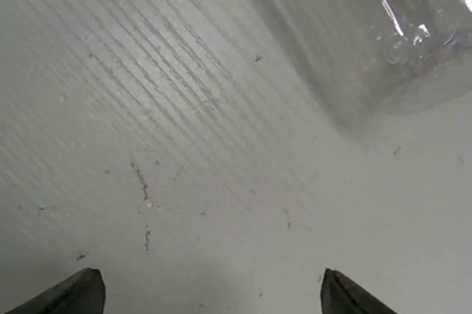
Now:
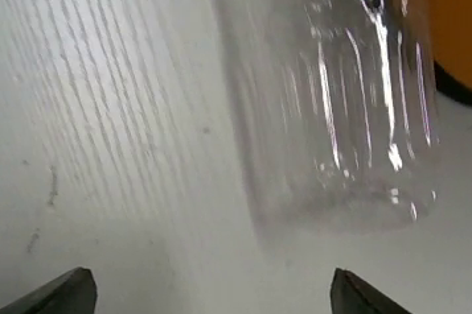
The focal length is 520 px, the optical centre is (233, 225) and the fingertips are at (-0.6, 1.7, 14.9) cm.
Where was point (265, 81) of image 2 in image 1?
out of view
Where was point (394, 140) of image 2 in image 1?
out of view
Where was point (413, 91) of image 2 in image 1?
out of view
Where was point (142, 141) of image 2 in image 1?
[201, 100]
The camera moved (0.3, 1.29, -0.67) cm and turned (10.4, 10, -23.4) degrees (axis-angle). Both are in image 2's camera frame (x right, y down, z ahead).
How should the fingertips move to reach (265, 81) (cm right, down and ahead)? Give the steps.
Match in image 1: out of view, so can't triangulate
Depth by eye ≈ 22.7 cm
Right of the camera = (x - centre x) × depth / focal length = (265 - 233) × 22.7 / 520 = 1.4 cm
Down from the camera = (y - centre y) × depth / focal length = (81 - 225) × 22.7 / 520 = -6.3 cm
From the fingertips = (right, down, depth) - fingertips = (1.4, -6.3, 22.7) - (-0.6, 1.7, 14.9) = (2.0, -8.0, 7.8) cm
Would the fingertips close on that exact spot? no
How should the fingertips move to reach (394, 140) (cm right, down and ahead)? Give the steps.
Match in image 1: out of view, so can't triangulate
Depth by eye ≈ 26.4 cm
Right of the camera = (x - centre x) × depth / focal length = (394 - 233) × 26.4 / 520 = 8.2 cm
Down from the camera = (y - centre y) × depth / focal length = (140 - 225) × 26.4 / 520 = -4.3 cm
From the fingertips = (right, down, depth) - fingertips = (8.2, -4.3, 26.4) - (-0.6, 1.7, 14.9) = (8.8, -6.0, 11.5) cm
Would the fingertips close on that exact spot? no
